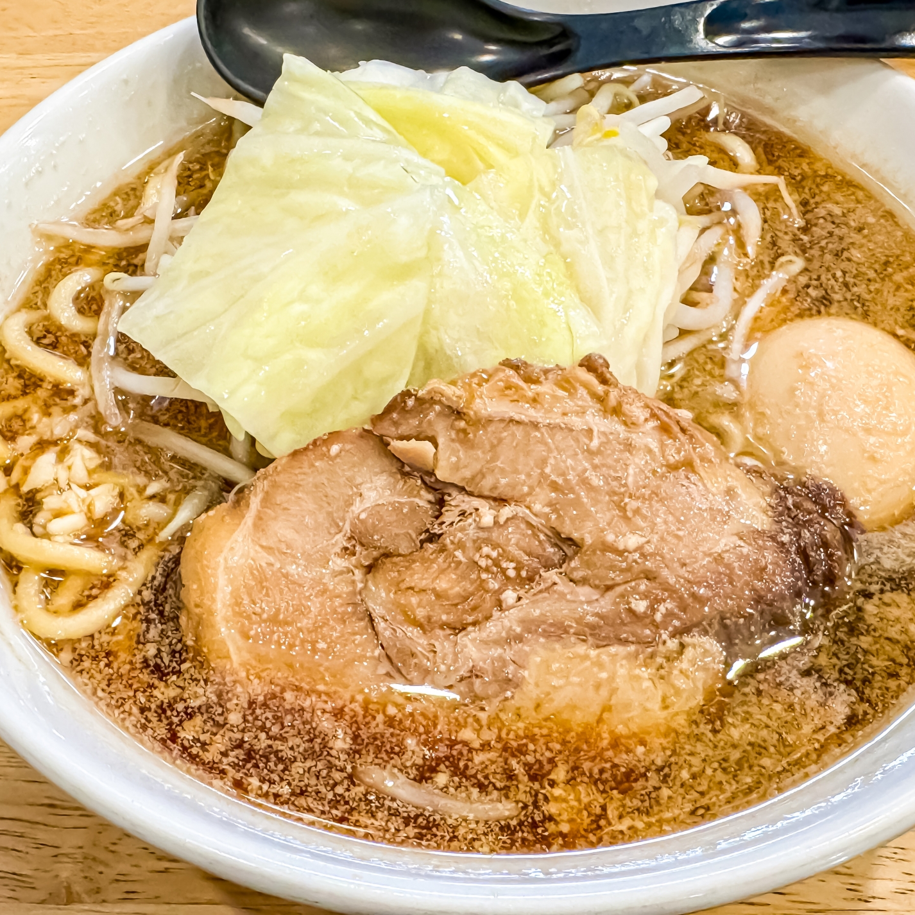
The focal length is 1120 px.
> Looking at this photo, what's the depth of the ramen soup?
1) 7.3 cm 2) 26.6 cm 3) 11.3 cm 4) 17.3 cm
4
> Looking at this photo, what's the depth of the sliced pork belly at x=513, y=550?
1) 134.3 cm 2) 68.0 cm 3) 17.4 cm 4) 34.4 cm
3
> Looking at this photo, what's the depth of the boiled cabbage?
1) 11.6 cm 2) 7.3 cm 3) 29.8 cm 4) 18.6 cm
4
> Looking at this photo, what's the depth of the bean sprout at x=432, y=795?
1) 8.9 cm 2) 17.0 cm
2
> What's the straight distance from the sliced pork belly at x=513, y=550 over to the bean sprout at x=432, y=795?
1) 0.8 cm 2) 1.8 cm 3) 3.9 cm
3
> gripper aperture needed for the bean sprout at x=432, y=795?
0.3 cm
